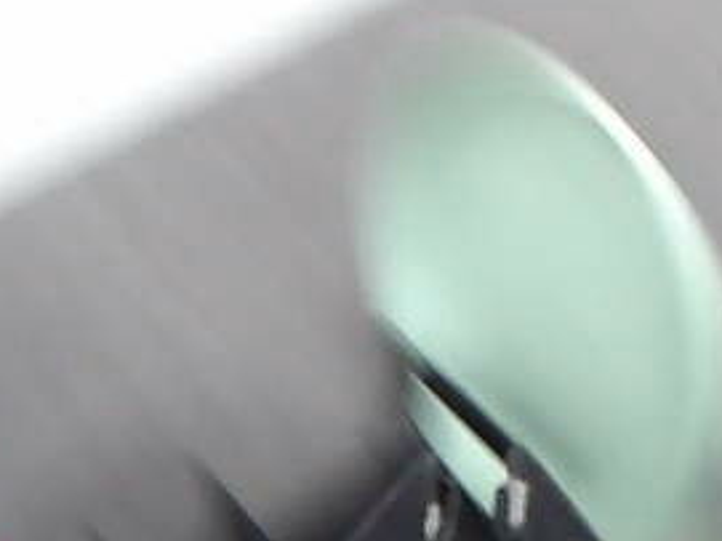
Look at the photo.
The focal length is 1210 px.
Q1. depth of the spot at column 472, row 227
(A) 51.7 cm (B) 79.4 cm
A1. A

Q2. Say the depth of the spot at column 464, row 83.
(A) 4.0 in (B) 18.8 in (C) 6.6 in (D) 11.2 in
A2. B

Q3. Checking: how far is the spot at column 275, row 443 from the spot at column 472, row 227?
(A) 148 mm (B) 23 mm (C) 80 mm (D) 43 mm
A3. A

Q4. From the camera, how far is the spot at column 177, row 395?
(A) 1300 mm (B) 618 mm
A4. B

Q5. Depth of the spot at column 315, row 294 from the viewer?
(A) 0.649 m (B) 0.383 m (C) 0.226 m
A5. A

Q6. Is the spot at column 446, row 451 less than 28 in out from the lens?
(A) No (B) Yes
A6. B

